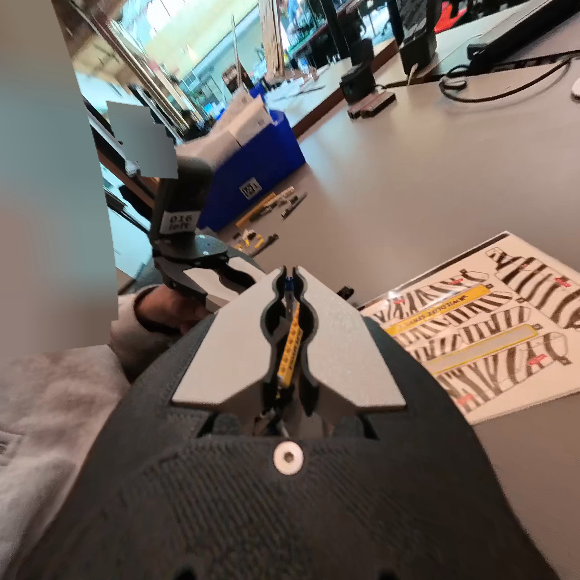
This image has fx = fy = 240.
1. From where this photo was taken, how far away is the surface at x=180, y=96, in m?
Somewhere near 4.971 m.
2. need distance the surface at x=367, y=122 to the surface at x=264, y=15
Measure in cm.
My estimate is 100.6 cm.
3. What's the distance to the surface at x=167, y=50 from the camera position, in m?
Approximately 4.734 m.
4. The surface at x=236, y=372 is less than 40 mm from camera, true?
no
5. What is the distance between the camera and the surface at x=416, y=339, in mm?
169 mm or so.
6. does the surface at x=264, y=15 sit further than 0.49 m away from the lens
yes
